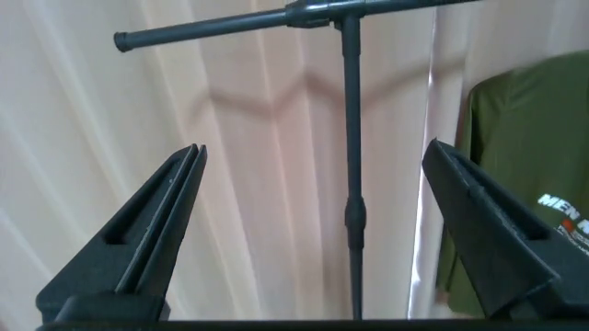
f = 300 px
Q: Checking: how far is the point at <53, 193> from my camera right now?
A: 694 mm from the camera.
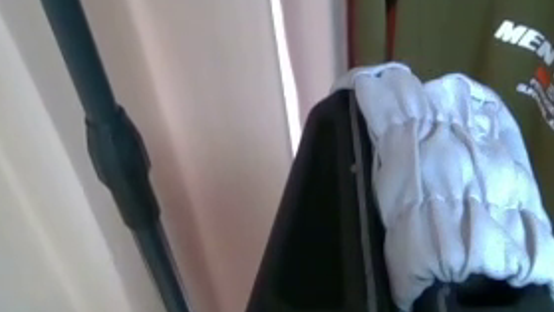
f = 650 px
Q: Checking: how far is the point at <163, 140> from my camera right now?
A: 712 mm from the camera.
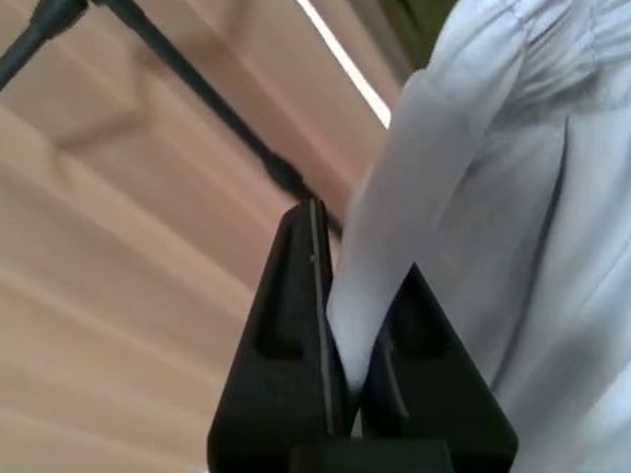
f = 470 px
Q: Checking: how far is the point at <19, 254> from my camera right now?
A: 753 mm from the camera.
